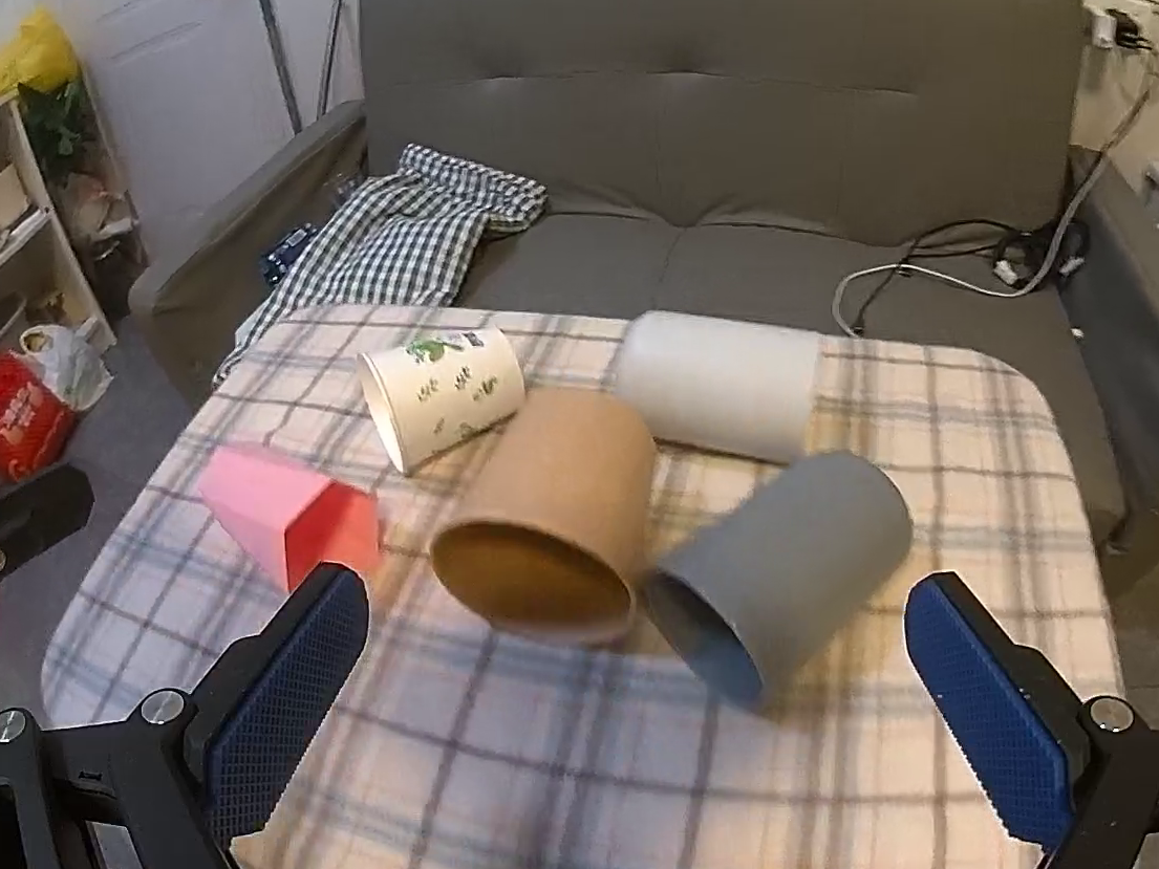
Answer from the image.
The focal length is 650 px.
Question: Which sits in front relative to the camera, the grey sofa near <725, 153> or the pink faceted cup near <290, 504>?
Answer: The pink faceted cup

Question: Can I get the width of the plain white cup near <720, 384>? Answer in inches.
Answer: Approximately 2.7 in

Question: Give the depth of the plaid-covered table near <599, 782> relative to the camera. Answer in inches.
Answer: Approximately 8.8 in

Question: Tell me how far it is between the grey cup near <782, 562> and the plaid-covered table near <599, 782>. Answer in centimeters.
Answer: Approximately 11.6 cm

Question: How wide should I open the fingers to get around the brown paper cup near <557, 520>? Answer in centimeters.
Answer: Approximately 7.5 cm

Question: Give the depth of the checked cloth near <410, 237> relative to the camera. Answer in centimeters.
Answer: Approximately 83.6 cm

